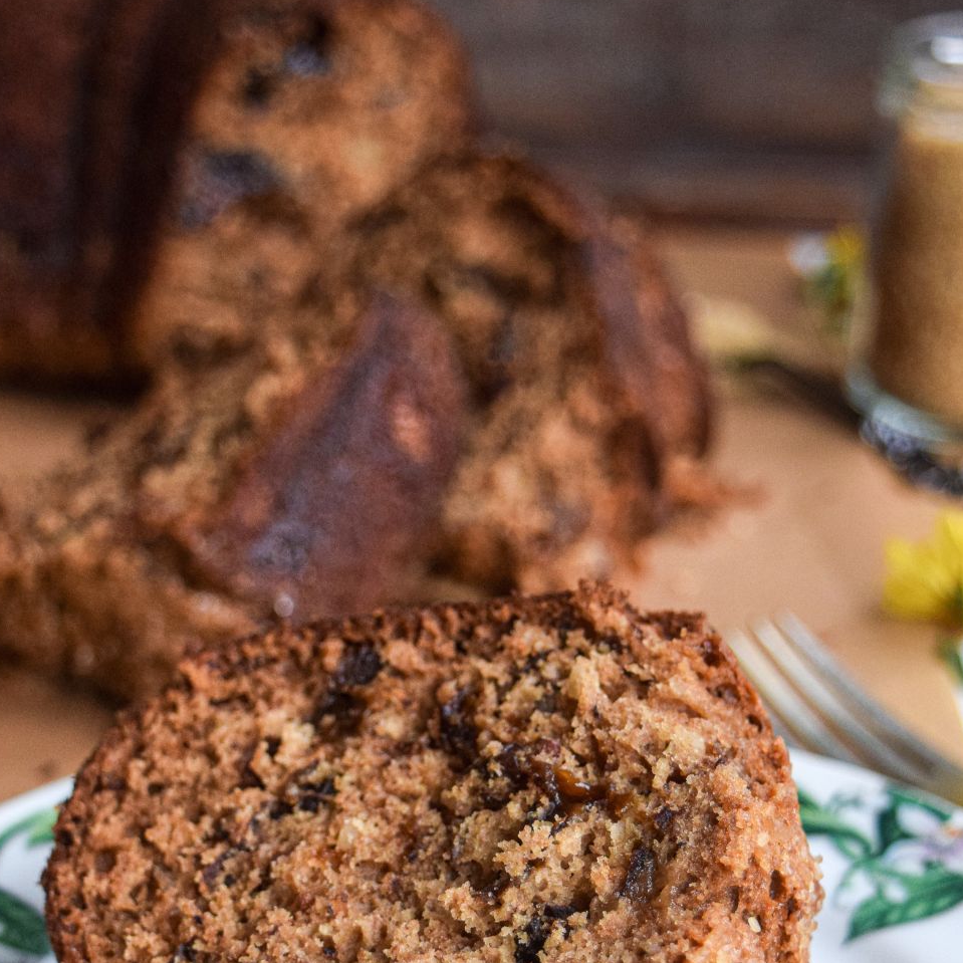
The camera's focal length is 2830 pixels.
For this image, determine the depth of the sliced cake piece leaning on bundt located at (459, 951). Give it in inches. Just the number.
13.3
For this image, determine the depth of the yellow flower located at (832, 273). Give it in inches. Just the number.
25.1
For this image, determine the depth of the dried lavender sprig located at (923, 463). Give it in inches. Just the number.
21.7
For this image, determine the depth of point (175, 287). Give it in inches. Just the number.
22.2
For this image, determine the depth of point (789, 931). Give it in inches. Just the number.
13.1
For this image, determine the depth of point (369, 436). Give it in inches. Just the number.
18.8
